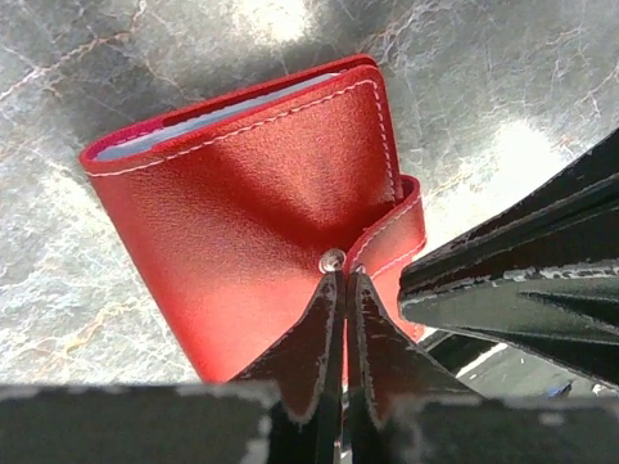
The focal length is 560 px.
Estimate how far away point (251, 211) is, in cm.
14.0
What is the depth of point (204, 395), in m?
0.034
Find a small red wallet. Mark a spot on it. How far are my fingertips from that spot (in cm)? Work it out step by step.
Where the fingertips would meet: at (346, 286), depth ≈ 14.9 cm
Small red wallet: at (248, 183), depth ≈ 13.6 cm
Ahead = object depth - fingertip depth = 13.6 - 14.9 = -1.3 cm
Right of the fingertips ≈ -2.4 cm
Down from the fingertips ≈ -2.7 cm
Straight-line distance = sqrt(ahead^2 + right^2 + down^2) = sqrt((-1.3)^2 + (-2.4)^2 + (-2.7)^2) = 3.8 cm
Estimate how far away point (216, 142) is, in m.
0.128
